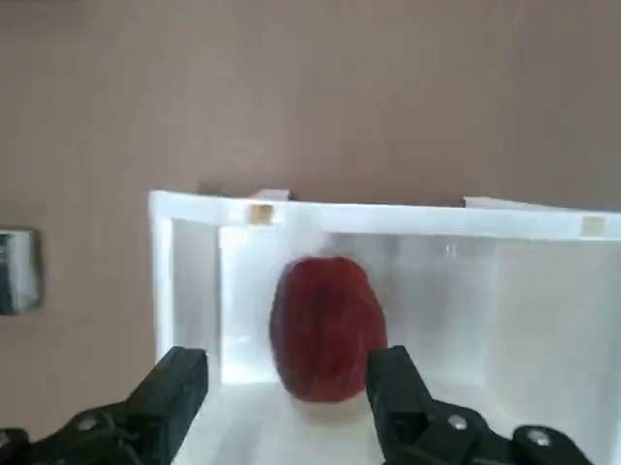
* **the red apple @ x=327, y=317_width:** 0.07 m.
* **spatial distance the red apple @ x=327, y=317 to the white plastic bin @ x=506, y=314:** 0.15 m.
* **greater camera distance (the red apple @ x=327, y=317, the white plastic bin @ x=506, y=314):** The white plastic bin.
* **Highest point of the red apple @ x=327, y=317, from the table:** 0.07 m.
